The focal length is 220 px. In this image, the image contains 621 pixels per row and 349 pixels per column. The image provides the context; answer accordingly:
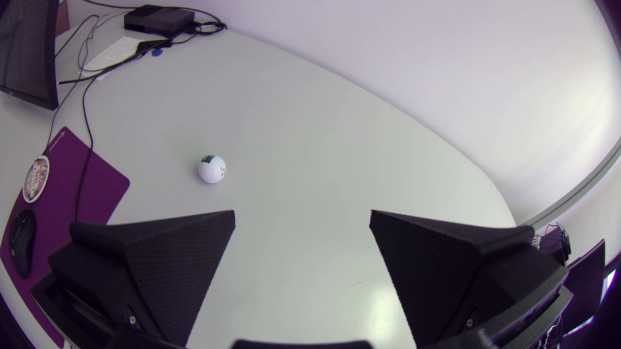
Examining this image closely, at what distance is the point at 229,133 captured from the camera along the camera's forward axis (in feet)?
1.280

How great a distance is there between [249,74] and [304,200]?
13.32 inches

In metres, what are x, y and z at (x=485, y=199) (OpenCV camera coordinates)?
(0.693, 0.154, 0.604)

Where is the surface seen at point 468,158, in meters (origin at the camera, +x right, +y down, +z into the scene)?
(0.702, -0.003, 0.728)

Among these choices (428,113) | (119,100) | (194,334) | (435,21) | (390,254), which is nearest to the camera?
(390,254)

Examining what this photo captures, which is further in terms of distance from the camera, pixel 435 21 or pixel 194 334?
pixel 435 21

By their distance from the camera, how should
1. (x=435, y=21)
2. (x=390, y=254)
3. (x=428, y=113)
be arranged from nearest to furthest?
(x=390, y=254) → (x=435, y=21) → (x=428, y=113)

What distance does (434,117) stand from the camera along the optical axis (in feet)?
2.167

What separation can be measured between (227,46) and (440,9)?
61.0cm

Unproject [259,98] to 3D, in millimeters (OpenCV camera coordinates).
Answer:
(-92, -134, 468)

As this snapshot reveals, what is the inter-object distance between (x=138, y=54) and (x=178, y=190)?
41.7 cm

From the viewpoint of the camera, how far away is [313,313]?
0.263m

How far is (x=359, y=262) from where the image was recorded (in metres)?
0.332

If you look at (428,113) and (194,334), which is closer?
(194,334)

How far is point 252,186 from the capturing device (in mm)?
348

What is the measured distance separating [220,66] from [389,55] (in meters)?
0.473

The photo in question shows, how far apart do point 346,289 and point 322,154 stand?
257 millimetres

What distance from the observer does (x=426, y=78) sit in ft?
1.874

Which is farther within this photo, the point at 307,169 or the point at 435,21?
the point at 435,21

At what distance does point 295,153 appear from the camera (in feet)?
1.365

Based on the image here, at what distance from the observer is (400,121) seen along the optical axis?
0.623 m

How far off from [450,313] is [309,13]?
0.672 metres

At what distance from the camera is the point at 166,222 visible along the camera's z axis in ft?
0.211
